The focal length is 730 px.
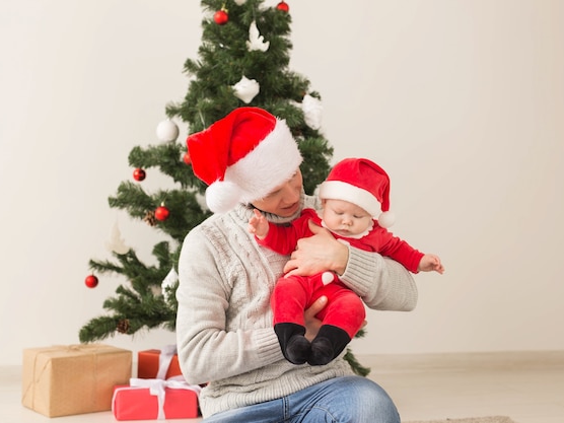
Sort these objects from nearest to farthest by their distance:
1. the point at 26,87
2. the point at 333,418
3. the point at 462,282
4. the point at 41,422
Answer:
the point at 333,418
the point at 41,422
the point at 26,87
the point at 462,282

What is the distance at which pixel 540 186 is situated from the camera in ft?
12.7

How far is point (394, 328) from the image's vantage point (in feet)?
12.0

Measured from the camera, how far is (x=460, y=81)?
148 inches

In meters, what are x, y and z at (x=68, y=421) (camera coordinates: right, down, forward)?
(-0.75, 0.74, 2.57)

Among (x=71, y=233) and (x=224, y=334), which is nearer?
(x=224, y=334)

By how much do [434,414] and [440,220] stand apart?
120 cm

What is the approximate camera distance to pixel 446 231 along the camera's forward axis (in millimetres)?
3733

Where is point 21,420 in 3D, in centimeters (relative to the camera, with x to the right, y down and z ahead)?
(-92, 74, 257)

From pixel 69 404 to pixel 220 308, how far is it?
133 centimetres

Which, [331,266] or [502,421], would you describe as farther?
[502,421]

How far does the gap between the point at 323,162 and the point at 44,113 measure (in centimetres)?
134

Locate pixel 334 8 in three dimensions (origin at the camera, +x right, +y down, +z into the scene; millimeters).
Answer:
(254, -986, 3568)

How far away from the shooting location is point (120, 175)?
10.7ft

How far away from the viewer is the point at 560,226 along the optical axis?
12.9ft

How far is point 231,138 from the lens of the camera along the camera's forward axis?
163cm

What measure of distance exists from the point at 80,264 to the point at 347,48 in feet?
5.36

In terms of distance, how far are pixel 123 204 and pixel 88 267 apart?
23.5 inches

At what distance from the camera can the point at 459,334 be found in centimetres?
376

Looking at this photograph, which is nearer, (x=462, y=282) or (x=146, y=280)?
(x=146, y=280)

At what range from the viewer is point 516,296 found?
3.85 metres

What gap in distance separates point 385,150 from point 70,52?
1.56 m

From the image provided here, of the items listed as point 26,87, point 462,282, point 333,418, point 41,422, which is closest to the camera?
point 333,418
